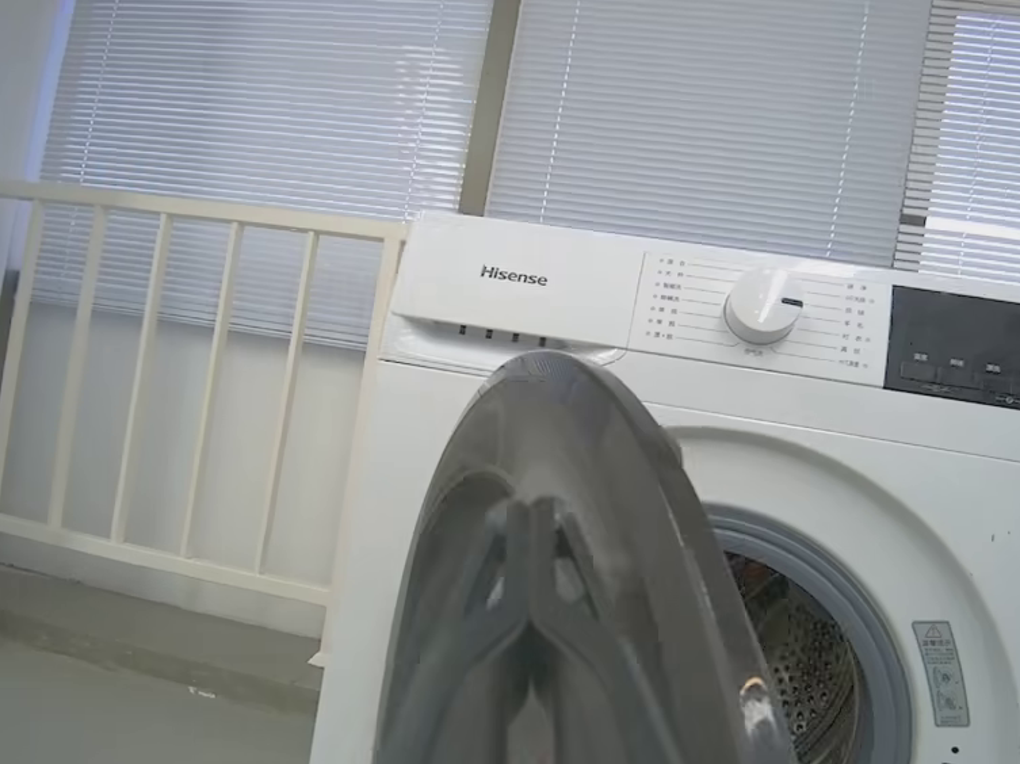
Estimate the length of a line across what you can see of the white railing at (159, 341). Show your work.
Real size ~ 69.5 cm
Edge pixels: (134, 563), (176, 197)
Size in pixels = sqrt((176 - 134)**2 + (563 - 197)**2) = 368 px
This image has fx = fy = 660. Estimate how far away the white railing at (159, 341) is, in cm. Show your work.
Distance from the camera = focal length * real size / size in pixels = 660 * 69.5 / 368 = 124.6 cm
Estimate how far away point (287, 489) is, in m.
1.230
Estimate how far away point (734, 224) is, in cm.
124.5
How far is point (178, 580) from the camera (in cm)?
131.6
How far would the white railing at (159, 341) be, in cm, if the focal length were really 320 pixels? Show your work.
Distance from the camera = focal length * real size / size in pixels = 320 * 69.5 / 368 = 60.4 cm
